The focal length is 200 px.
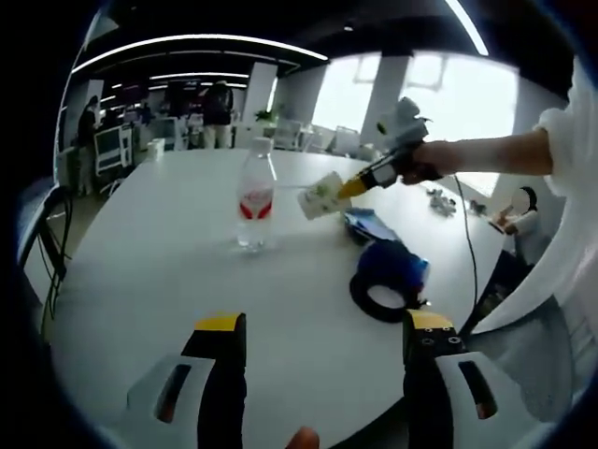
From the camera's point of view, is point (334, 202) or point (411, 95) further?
point (411, 95)

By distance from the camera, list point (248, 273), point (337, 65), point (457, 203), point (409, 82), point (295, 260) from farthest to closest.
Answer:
point (337, 65), point (409, 82), point (457, 203), point (295, 260), point (248, 273)

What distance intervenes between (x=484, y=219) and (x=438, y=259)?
111.8 cm

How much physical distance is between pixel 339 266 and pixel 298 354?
0.574 ft

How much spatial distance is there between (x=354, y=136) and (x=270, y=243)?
2.50m

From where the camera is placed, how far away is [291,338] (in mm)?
201

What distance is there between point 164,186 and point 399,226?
2.281 ft

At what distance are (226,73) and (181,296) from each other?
6.28m

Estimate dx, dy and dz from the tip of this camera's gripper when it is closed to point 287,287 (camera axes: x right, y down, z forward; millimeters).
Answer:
(-40, 29, 142)

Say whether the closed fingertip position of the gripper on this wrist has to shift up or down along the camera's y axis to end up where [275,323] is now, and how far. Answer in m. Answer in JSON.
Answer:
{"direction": "down", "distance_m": 0.059}

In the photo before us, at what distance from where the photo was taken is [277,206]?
1.555 feet

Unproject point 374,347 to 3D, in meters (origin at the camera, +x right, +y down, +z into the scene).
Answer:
(0.069, 0.144, 0.208)

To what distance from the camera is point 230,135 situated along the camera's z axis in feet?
8.02

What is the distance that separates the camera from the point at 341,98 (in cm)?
334.2

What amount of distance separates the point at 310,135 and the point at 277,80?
3.49 meters

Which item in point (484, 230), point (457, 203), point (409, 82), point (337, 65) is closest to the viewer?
point (484, 230)

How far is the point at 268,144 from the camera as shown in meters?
0.24

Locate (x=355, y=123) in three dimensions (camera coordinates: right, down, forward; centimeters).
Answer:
(68.1, -196.0, 320.0)

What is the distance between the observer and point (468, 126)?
5.352 feet

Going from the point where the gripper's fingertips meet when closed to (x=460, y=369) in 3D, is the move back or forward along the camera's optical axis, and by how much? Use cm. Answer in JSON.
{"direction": "back", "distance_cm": 7.8}

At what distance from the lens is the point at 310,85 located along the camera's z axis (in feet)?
13.18

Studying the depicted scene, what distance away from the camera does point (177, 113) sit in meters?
2.12

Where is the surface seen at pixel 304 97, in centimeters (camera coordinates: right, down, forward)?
(-36.3, -341.1, 427.1)

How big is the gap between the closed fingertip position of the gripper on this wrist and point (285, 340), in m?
0.11

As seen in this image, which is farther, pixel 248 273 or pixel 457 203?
pixel 457 203

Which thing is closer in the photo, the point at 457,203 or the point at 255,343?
the point at 255,343

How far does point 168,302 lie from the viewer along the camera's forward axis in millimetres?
185
